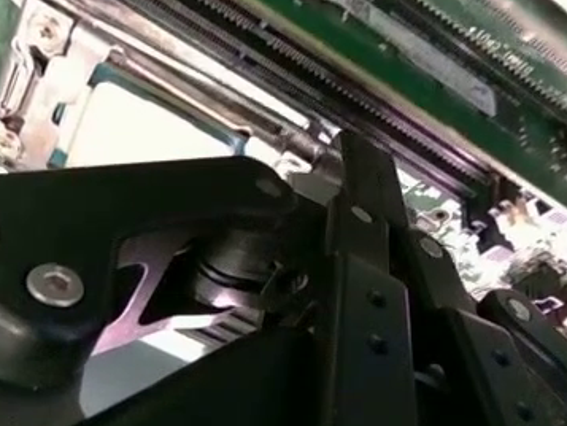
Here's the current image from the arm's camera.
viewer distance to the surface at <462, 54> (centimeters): 13.4
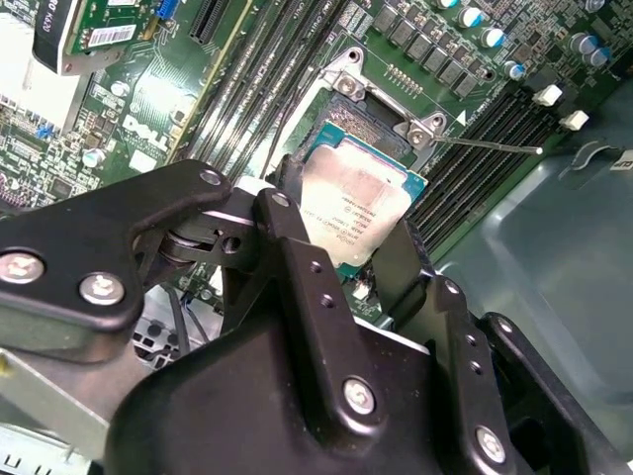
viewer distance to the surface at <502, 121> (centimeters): 20.4
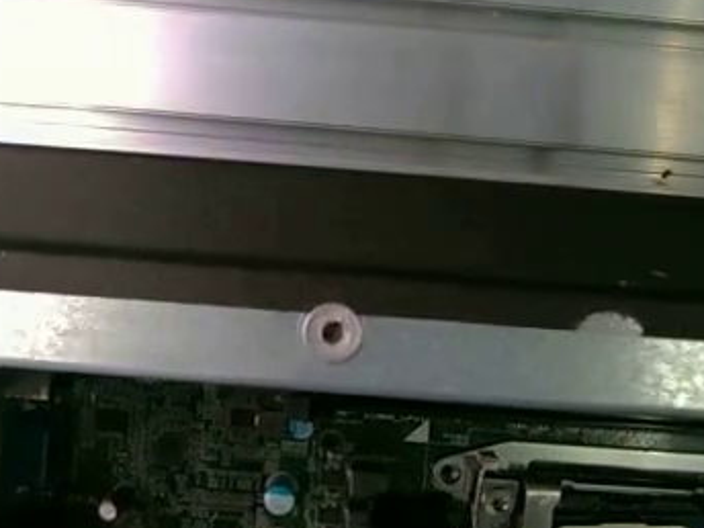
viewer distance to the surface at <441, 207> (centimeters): 6.5
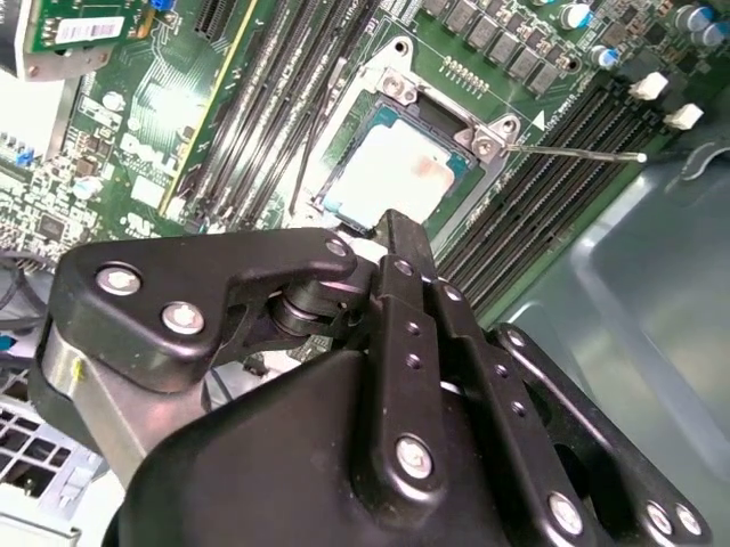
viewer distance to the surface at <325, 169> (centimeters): 20.3
